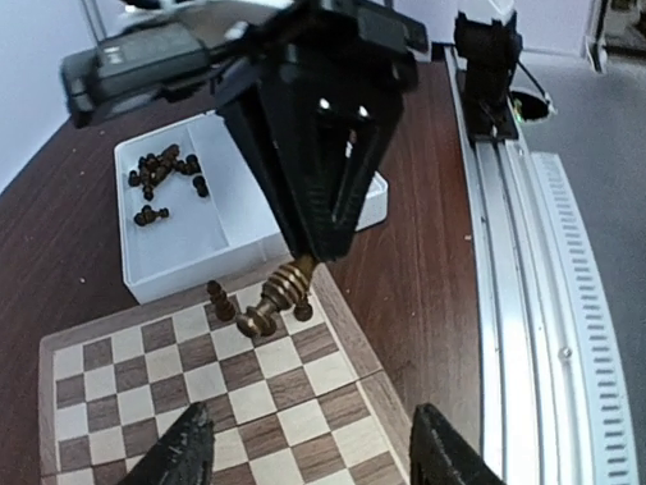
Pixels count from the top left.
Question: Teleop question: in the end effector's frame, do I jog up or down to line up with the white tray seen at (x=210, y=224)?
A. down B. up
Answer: A. down

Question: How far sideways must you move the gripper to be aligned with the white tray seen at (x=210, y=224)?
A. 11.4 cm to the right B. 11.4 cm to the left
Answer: B. 11.4 cm to the left

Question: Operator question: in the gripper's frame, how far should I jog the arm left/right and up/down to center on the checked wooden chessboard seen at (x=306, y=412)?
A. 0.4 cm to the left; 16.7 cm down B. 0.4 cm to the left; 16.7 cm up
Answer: A. 0.4 cm to the left; 16.7 cm down

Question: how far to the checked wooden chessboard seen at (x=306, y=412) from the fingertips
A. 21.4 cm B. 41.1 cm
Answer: A. 21.4 cm

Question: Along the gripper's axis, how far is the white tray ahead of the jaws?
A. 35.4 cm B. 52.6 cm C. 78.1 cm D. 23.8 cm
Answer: A. 35.4 cm

